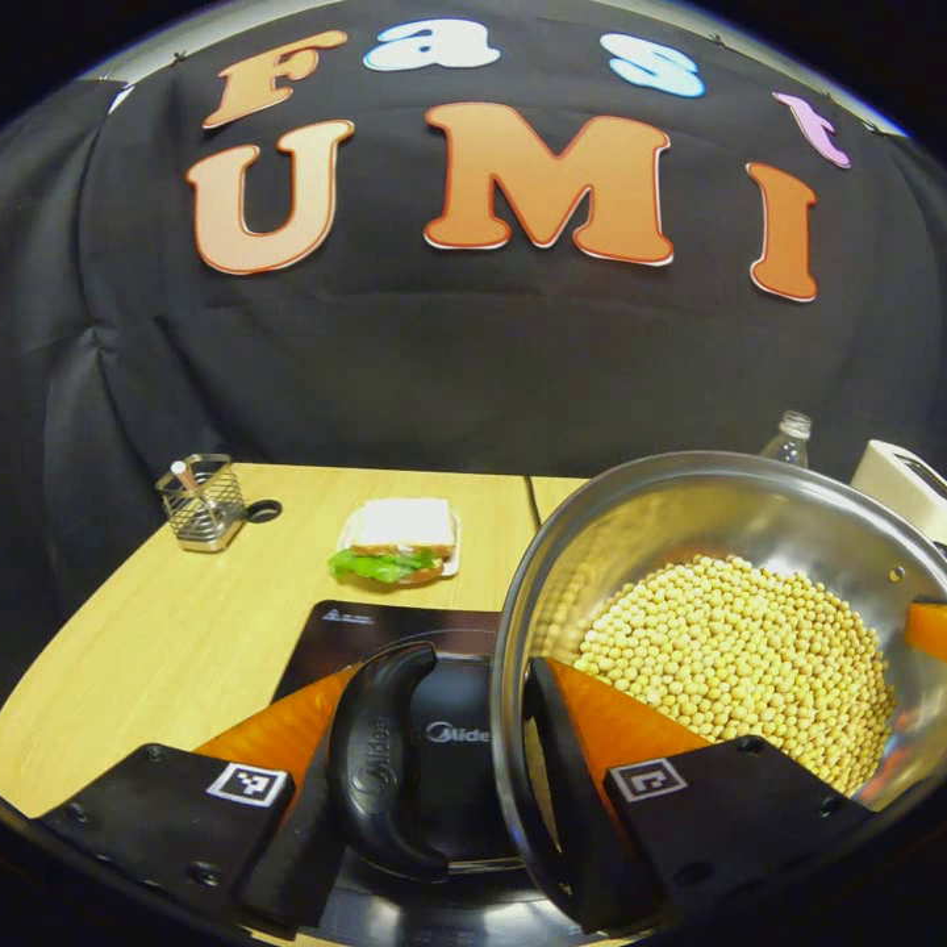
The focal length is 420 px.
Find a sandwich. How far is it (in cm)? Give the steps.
Position in the image: (397, 550)
Opposite edges: (346, 541), (455, 541)
Apparent size = 455 - 346 = 109 px
Physical size ≈ 11.6 cm
Distance from the camera = focal length · physical size / apparent size = 420 · 11.6 / 109 = 44.7 cm
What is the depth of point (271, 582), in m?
0.437
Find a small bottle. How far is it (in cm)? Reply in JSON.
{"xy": [789, 449], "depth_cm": 27.2}
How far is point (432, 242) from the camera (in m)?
0.502
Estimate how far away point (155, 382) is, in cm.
66.3
